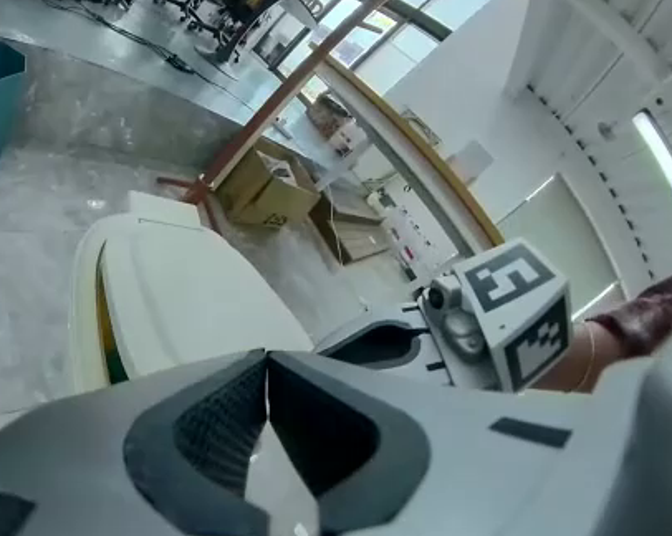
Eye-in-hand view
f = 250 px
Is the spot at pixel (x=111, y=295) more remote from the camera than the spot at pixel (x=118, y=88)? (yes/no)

No.

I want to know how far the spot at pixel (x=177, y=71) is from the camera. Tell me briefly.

It's about 73.1 centimeters away.

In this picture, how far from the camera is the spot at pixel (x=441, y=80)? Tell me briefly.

Somewhere near 303.9 centimeters.

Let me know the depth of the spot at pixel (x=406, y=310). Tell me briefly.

Around 23.2 centimeters.

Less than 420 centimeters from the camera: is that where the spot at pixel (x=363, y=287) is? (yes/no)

Yes.

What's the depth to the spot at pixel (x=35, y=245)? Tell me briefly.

It's roughly 32.0 centimeters from the lens.

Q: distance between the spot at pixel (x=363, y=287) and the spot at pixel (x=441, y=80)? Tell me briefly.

Straight line: 329.0 centimeters.

